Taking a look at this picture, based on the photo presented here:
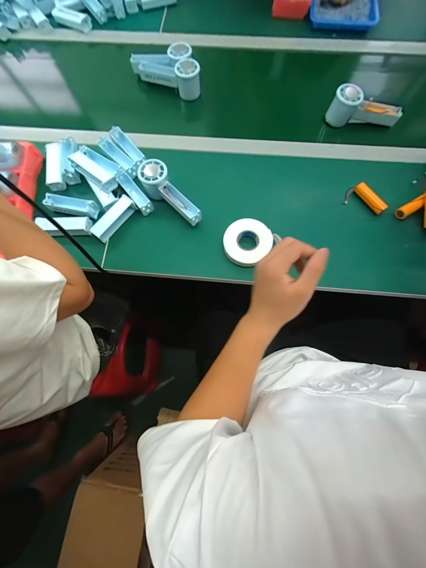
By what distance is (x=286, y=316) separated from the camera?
0.336 meters

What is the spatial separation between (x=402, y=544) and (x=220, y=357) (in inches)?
10.42

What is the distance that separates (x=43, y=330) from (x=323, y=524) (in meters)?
0.372

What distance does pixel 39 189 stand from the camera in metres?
0.512

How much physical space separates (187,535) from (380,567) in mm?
108

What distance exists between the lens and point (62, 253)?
0.389m

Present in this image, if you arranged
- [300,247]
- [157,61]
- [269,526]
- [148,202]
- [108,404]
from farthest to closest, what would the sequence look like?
[108,404], [157,61], [148,202], [300,247], [269,526]

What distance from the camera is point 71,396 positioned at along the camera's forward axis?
1.704 ft

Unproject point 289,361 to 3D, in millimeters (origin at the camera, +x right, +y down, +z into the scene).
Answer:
(155, 157, 489)

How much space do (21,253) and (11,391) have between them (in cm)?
22.3

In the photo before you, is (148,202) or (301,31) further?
(301,31)

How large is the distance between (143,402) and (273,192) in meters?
1.027

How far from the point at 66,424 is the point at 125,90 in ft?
4.461

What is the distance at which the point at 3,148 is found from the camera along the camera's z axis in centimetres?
47.9

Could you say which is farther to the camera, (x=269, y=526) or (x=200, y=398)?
(x=200, y=398)

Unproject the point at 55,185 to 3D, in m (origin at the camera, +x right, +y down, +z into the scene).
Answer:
(-0.340, -0.212, 0.522)

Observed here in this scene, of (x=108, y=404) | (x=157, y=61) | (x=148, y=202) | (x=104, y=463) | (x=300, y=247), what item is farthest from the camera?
(x=108, y=404)

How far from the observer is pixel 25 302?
30.3cm

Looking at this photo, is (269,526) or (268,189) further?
(268,189)

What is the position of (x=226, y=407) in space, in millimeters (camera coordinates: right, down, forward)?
(19, 174, 340)

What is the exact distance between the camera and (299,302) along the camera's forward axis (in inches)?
12.70

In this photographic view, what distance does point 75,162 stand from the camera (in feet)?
1.615

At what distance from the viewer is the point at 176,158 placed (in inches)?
22.52
